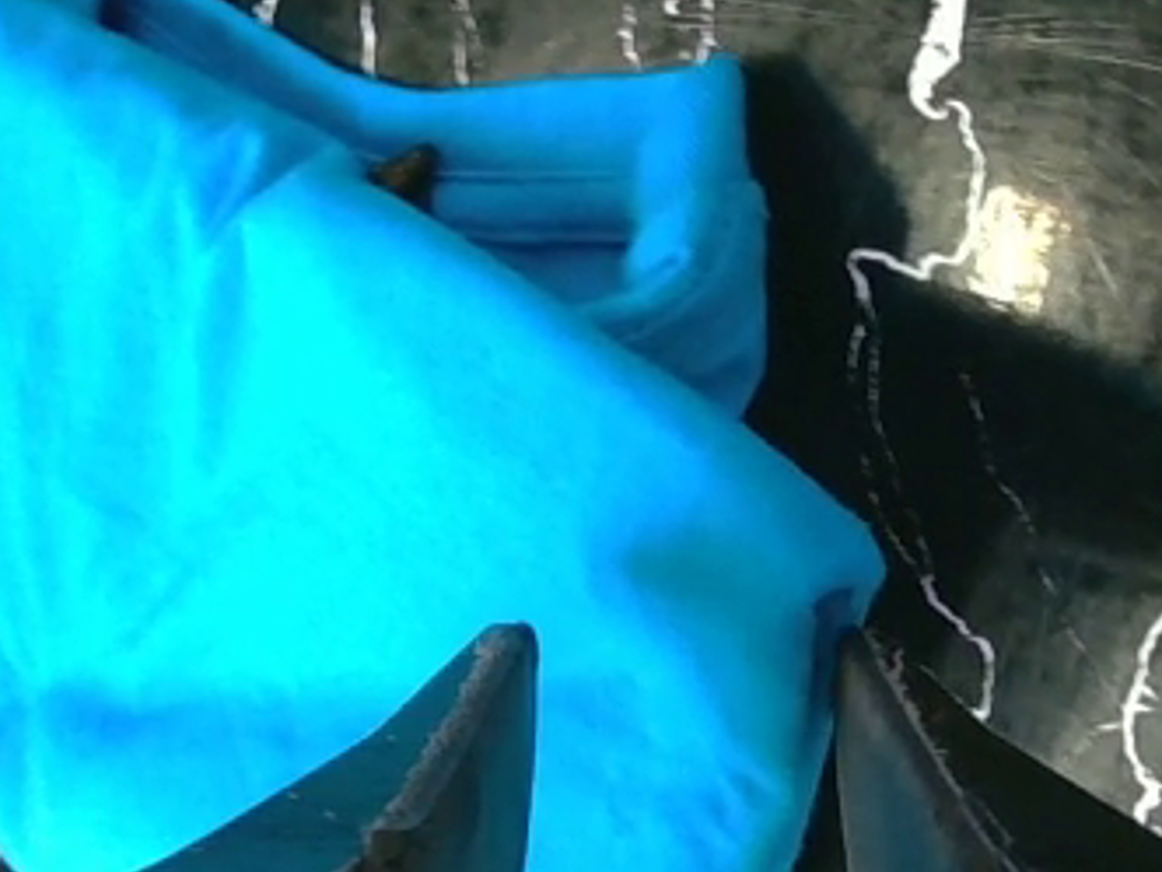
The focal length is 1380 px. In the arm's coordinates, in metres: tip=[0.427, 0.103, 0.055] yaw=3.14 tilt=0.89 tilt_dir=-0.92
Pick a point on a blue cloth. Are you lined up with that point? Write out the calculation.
Blue cloth: pixel (257, 432)
Where the gripper would land if it went straight down: (685, 657)
Offset right in the image ≈ -0.092 m
Offset up in the image ≈ 0.015 m
Image right, in the arm's axes = (cos(yaw), sin(yaw)) = (cos(3.14), sin(3.14)) = (-1.000, 0.002)
Image up, in the arm's axes = (-sin(yaw), cos(yaw)) = (-0.002, -1.000)
Move = offset right * image right + offset up * image up = -0.092 * (-1.000, 0.002) + 0.015 * (-0.002, -1.000) = (0.092, -0.015) m
Target = tip + move = (0.427, 0.103) + (0.092, -0.015) = (0.519, 0.088) m
Length of the move = sqrt(0.092^2 + (-0.015)^2) = 0.093 m
Lined up (within 0.02 m)? 0.093 >= 0.02, so no
